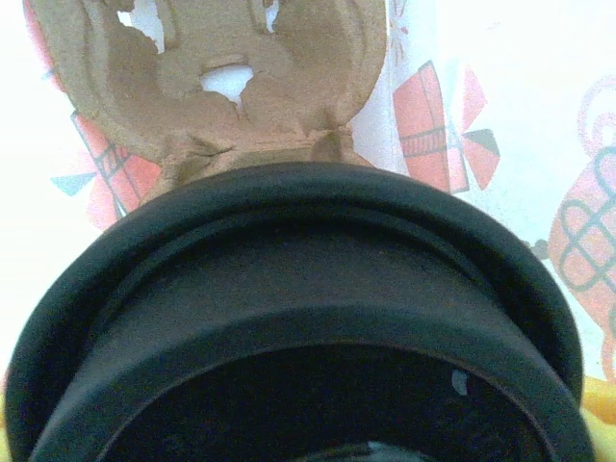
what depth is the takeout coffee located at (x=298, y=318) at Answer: Depth: 6.3 cm.
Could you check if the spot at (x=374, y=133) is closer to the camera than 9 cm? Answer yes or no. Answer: No
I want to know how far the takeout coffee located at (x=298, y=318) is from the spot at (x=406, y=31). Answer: Best guess: 14.9 cm.
